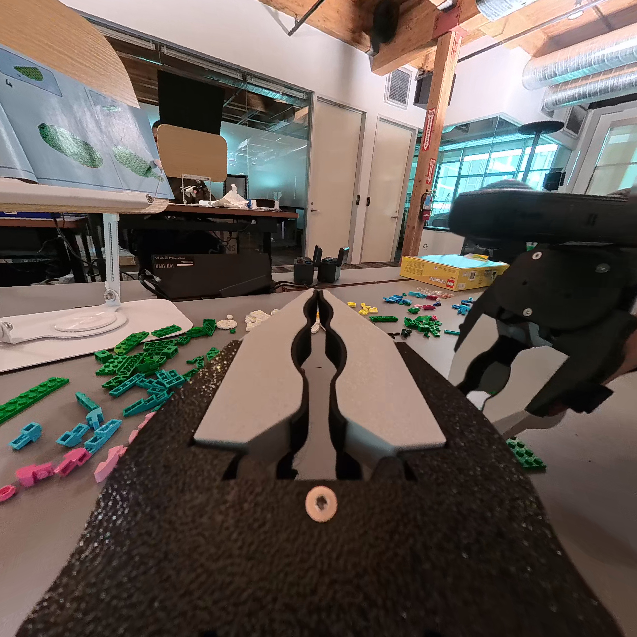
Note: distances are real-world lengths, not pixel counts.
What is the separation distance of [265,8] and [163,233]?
10.908 ft

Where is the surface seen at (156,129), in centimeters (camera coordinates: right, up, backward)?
(-85.1, 99.2, -140.0)

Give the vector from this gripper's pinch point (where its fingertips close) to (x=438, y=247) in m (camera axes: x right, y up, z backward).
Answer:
(2.078, 1.220, -4.465)

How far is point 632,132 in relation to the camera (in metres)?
4.720

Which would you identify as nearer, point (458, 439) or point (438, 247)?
point (458, 439)

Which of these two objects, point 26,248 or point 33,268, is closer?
point 26,248

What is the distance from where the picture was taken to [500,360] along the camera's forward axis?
0.210m

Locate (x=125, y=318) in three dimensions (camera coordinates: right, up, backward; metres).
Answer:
(-0.269, -0.001, -0.372)

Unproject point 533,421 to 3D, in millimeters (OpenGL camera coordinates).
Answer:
(142, -68, -176)

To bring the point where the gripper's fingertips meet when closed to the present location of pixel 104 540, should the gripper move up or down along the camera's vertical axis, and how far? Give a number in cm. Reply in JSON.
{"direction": "down", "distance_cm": 5.5}

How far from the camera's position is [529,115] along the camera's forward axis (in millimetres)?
4291

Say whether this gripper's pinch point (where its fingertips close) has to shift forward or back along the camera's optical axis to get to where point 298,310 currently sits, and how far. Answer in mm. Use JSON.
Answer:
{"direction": "back", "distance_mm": 40}

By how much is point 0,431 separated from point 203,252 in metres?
1.929

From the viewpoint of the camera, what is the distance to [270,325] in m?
0.104

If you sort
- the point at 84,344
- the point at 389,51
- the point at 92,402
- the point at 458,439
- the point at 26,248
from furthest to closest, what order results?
the point at 389,51 > the point at 26,248 > the point at 84,344 > the point at 92,402 > the point at 458,439

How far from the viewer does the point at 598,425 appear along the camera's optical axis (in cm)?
24.9

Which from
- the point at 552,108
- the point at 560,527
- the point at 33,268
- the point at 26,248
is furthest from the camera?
the point at 552,108

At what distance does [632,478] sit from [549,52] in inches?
253.91

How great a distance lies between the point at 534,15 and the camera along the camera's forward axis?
3.485 m

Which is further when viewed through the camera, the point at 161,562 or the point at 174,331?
the point at 174,331

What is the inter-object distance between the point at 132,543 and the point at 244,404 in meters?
0.033

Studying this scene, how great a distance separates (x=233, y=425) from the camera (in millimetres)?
67

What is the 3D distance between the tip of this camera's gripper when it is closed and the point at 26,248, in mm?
1799

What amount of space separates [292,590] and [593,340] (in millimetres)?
191

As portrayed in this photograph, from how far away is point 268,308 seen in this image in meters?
0.478

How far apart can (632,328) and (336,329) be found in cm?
16.0

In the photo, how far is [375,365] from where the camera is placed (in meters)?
0.086
